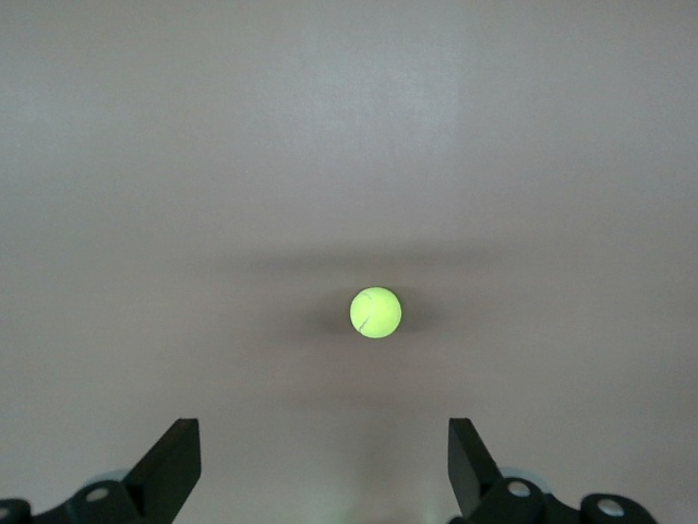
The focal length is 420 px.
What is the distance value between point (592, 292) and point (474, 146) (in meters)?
0.252

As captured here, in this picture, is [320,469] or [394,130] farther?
[320,469]

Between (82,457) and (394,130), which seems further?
(82,457)

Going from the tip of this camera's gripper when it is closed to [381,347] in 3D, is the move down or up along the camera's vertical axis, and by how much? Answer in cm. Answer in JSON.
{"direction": "down", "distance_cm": 5.2}

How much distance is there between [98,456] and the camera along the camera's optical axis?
66.3cm

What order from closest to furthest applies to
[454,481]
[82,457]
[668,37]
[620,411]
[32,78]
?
[454,481], [668,37], [32,78], [620,411], [82,457]

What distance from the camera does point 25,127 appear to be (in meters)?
0.552

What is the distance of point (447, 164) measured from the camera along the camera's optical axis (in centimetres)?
53.7

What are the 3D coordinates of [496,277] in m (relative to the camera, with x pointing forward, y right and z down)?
(0.566, 0.194, 0.015)

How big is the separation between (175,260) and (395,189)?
0.317 meters

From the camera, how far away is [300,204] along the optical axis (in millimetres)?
558

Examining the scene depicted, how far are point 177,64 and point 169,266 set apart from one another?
262 mm

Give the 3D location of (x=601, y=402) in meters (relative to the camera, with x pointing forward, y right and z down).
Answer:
(0.598, 0.355, 0.193)

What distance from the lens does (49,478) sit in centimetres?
67.7

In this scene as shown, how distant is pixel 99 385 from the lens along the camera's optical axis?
634 mm

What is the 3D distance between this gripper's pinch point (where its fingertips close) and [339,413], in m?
0.485

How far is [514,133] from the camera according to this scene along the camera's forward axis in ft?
1.718

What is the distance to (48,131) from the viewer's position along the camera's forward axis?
1.811 ft

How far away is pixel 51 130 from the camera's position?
0.551 meters

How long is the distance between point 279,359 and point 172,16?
0.464 m

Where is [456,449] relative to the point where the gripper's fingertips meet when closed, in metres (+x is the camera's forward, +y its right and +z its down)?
(-0.022, 0.046, -0.001)

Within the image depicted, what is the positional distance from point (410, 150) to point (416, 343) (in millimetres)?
262

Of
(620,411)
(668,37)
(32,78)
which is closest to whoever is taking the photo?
(668,37)

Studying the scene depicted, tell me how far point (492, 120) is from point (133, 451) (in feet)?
2.333

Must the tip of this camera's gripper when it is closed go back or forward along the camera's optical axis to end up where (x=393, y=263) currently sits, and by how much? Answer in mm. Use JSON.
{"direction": "forward", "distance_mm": 405}

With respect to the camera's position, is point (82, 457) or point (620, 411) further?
point (82, 457)

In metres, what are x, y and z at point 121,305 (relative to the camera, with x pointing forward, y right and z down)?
(0.603, -0.331, 0.055)
